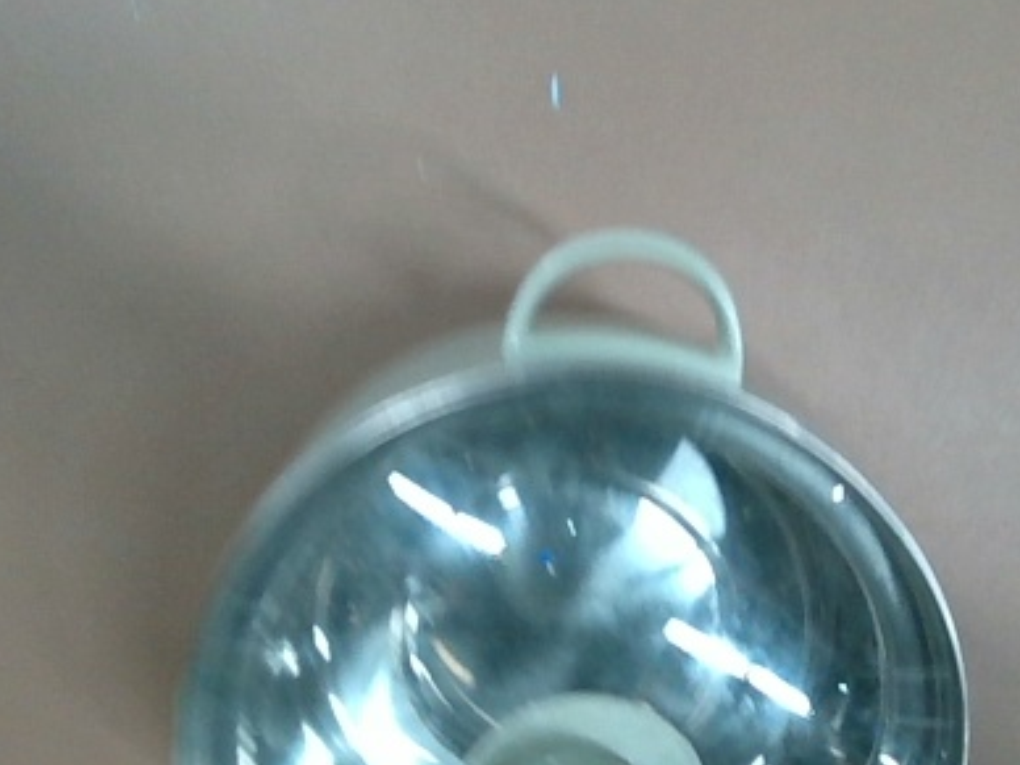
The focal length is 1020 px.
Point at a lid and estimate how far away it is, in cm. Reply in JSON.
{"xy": [577, 648], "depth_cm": 42.3}
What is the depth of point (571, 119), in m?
0.400
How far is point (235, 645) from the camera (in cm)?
30.3
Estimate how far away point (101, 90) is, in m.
0.381
